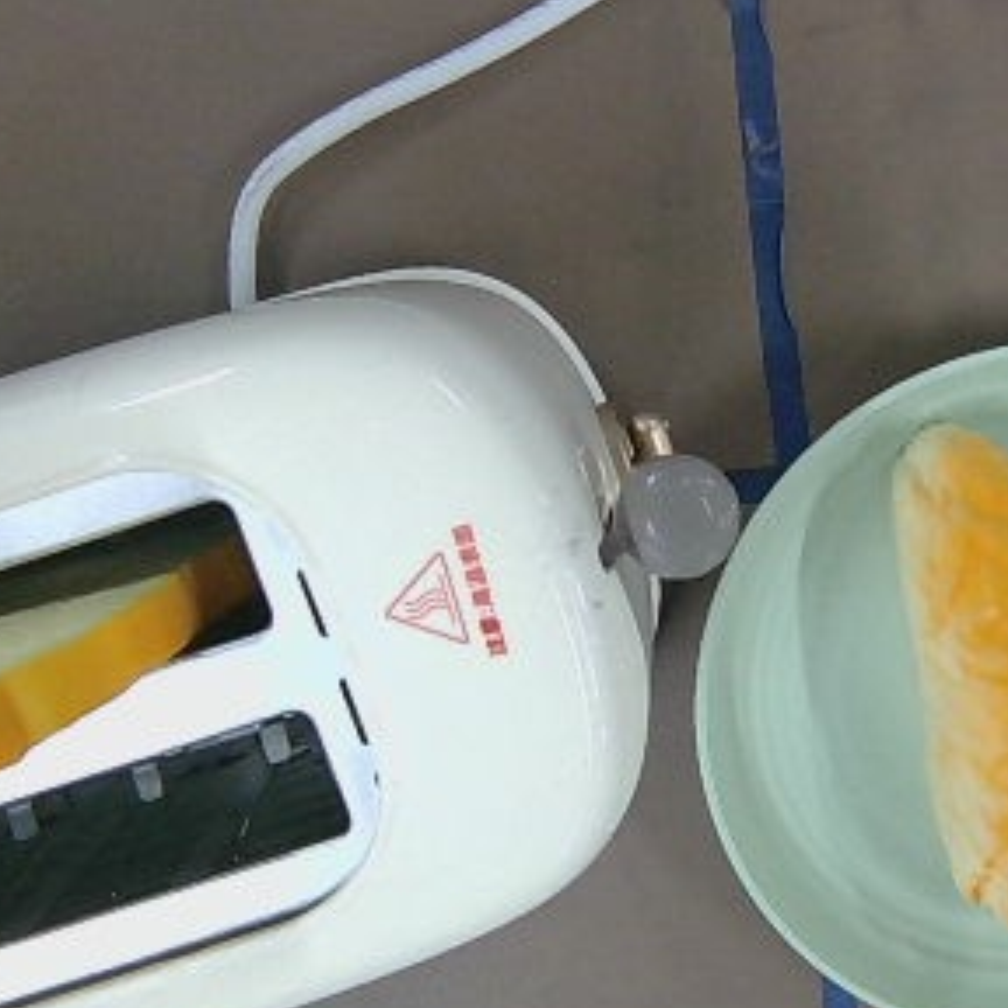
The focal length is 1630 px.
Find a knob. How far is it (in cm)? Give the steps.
Location: (680, 509)
Edges: (621, 490), (734, 546)
Apparent span = sqrt((734 - 621)^2 + (546 - 490)^2) = 126 px
True span: about 2.4 cm
Distance from the camera = focal length * true span / apparent span = 1630 * 2.4 / 126 = 31.0 cm
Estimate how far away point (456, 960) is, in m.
0.472
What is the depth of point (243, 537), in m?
0.323
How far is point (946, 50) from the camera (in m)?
0.426
